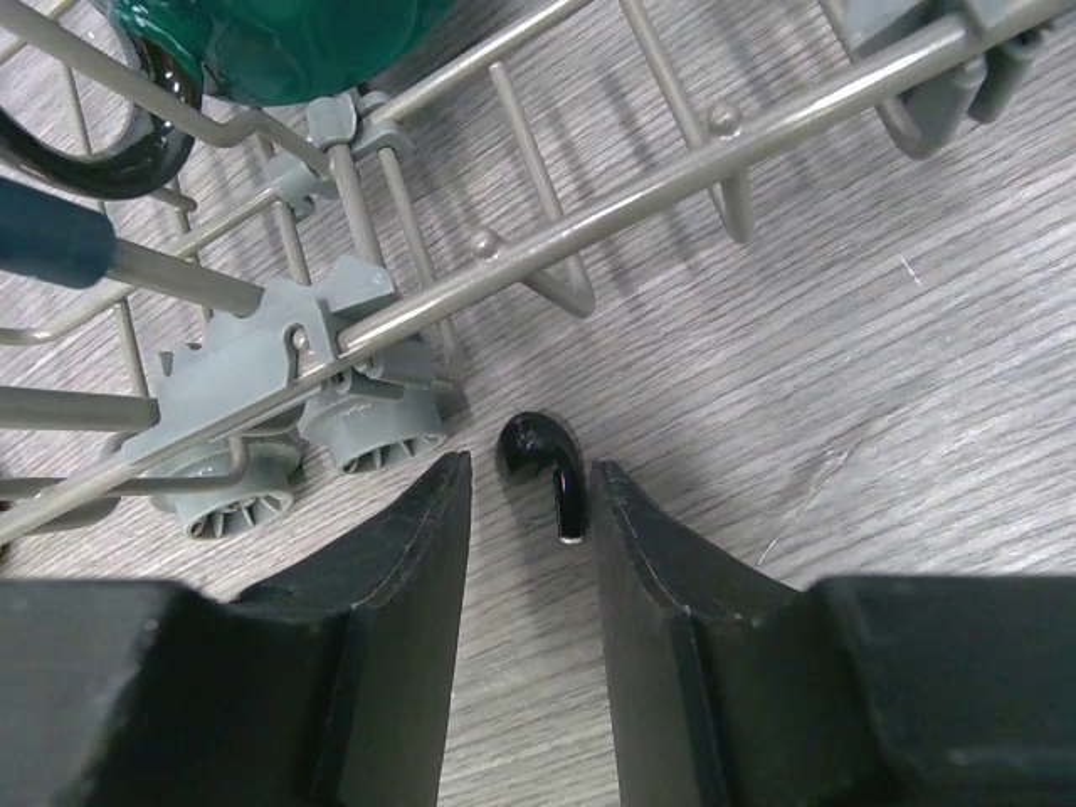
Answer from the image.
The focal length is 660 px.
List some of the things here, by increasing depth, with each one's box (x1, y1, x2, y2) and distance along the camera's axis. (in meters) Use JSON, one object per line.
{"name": "black curved plastic piece", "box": [0, 29, 202, 200], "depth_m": 0.122}
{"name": "green mug", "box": [0, 0, 452, 200], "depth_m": 0.122}
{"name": "black curved plastic piece", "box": [496, 412, 588, 543], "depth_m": 0.151}

